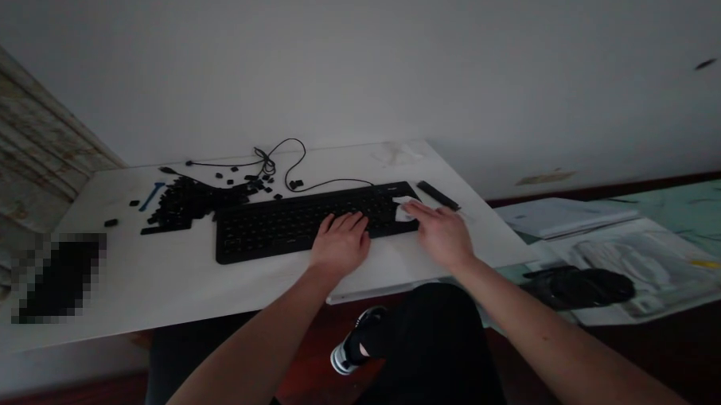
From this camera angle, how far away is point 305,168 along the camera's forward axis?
1.969 feet

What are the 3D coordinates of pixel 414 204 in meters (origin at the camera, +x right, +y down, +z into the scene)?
(0.096, 0.002, 0.501)

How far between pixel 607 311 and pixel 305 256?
671 millimetres

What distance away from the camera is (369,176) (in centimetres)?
59.6

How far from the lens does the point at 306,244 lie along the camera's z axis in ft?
1.539

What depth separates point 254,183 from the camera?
54.5 cm

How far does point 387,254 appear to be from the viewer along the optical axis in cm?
48.0

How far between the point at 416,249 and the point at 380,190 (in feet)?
0.554

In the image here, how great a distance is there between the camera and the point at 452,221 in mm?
450

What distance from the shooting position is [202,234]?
45.3 centimetres

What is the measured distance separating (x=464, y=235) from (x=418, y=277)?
0.118 meters

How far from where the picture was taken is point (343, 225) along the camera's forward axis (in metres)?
0.469

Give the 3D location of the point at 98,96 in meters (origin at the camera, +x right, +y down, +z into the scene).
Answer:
(-0.681, -0.360, 0.488)

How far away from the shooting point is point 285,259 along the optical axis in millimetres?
454

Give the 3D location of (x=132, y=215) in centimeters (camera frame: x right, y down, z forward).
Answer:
(-46.6, 3.9, 45.0)

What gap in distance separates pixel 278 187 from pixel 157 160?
333 millimetres
